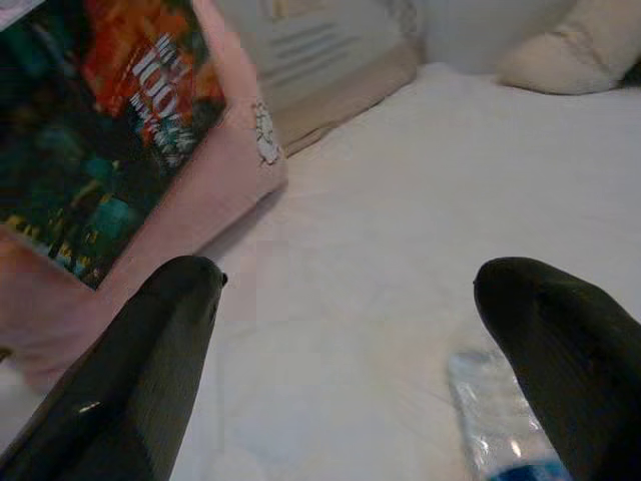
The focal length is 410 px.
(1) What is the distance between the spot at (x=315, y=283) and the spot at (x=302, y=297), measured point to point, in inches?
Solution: About 0.9 in apart.
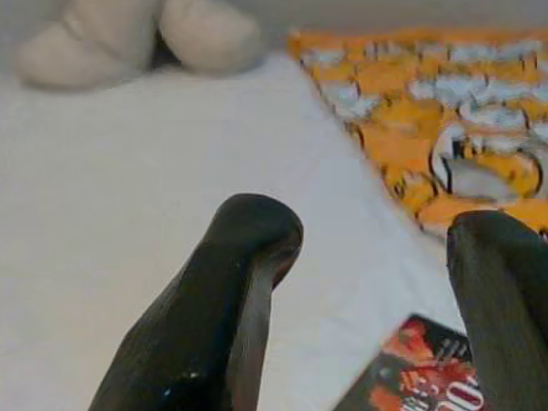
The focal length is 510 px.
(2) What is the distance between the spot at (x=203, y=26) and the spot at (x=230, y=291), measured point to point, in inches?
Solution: About 38.2 in apart.
